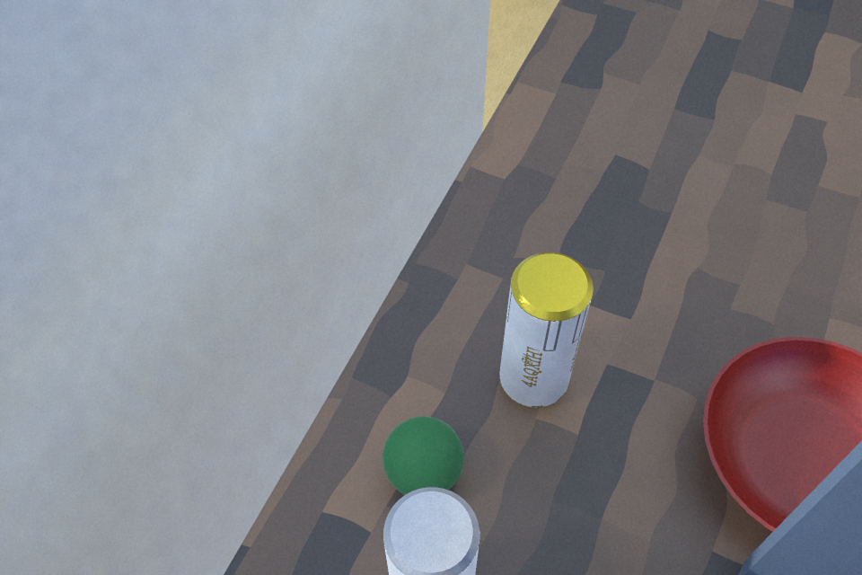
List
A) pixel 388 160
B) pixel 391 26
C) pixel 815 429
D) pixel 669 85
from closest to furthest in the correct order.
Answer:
pixel 815 429
pixel 669 85
pixel 391 26
pixel 388 160

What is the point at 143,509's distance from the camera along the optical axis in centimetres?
94.4

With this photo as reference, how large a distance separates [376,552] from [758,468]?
0.914 ft

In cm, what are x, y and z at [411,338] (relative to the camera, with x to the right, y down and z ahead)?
(-1.5, 4.0, 71.2)

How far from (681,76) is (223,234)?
0.473 m

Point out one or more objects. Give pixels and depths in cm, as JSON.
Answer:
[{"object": "bowl", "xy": [783, 421], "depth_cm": 66.7}]

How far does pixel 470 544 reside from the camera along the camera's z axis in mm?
487

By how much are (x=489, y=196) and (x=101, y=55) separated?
0.335 metres

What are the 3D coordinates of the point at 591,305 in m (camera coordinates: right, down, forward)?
(0.129, 0.015, 0.728)

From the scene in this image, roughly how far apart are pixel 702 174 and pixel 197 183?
452 mm

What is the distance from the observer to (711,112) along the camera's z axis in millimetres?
844

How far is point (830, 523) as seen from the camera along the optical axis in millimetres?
483

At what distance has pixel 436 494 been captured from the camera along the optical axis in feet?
1.649

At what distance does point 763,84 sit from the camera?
863 mm

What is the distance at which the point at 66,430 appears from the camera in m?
0.758

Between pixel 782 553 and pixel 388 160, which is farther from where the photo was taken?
pixel 388 160

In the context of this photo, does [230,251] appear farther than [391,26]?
No

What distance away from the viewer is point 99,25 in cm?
61.6
